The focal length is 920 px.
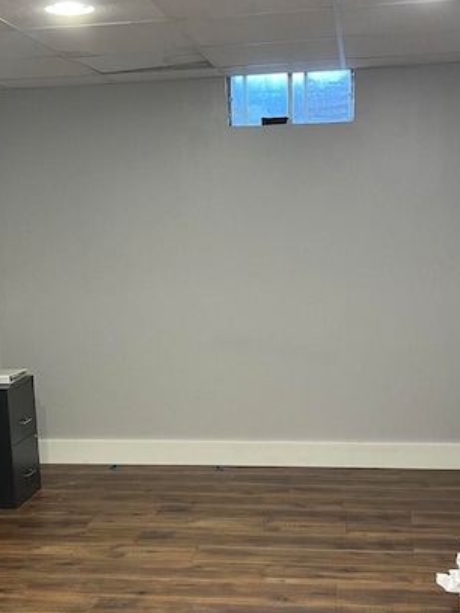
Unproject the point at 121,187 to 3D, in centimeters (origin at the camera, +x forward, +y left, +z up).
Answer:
(587, 69, 74)

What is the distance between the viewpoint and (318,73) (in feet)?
18.6

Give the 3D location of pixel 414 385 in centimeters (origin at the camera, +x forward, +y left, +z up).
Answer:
(573, -114, -49)

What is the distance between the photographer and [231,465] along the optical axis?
232 inches

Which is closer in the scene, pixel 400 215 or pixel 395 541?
pixel 395 541

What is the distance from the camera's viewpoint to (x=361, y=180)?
5687 millimetres

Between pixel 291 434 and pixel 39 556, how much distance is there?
6.70 ft

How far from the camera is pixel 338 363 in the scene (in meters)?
5.80

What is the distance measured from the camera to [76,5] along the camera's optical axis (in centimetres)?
367

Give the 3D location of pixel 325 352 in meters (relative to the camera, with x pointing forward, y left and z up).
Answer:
(5.80, -0.59, -0.29)

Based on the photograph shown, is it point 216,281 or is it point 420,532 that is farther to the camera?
point 216,281

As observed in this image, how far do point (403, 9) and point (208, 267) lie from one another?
2.28 meters

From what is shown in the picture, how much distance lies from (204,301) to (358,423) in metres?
1.24

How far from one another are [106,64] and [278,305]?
179cm

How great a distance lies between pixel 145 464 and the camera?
597 centimetres

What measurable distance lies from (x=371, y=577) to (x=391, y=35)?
256cm

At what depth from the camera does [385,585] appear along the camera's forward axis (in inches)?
155

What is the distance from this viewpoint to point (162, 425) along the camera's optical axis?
19.7 ft

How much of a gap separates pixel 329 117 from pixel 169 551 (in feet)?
9.19

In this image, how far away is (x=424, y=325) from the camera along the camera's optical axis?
5.70 m

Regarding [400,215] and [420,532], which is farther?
[400,215]
